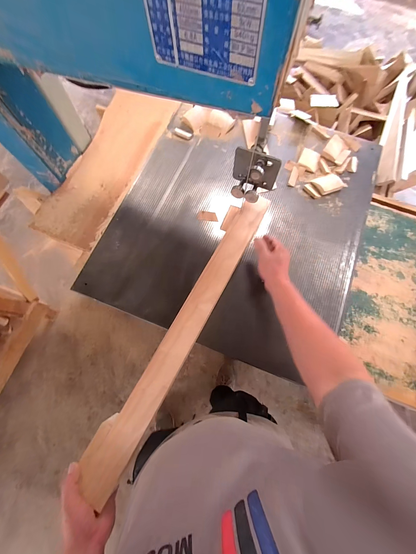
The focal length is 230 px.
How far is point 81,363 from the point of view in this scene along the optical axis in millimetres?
1352

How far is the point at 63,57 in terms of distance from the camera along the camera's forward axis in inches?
12.33

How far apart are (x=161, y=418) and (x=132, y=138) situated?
51.64 inches

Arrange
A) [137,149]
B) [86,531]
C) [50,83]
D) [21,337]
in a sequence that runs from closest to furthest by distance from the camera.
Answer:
[86,531], [50,83], [137,149], [21,337]

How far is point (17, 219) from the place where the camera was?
5.313 feet

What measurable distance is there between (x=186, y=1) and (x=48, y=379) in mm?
1658

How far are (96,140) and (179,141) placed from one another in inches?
10.21

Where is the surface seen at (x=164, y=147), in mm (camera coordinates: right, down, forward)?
(-135, -397, 721)

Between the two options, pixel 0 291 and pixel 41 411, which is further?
pixel 41 411

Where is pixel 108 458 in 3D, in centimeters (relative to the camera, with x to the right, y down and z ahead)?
(-18.7, 34.1, 43.0)

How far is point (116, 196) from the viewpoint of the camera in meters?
0.677

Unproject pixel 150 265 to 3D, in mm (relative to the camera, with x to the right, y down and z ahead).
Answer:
(-146, -30, 593)

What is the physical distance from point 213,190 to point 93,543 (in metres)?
0.787

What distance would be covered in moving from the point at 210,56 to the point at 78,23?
6.29 inches

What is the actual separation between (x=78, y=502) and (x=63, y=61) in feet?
2.256

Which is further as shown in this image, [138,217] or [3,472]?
[3,472]

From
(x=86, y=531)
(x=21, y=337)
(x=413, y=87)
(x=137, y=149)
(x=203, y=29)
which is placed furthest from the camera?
(x=21, y=337)

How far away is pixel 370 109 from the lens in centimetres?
100.6

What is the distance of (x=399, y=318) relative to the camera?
684 millimetres

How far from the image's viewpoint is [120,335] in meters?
1.413

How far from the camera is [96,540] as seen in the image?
37.6 centimetres

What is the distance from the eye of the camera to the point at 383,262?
741 millimetres
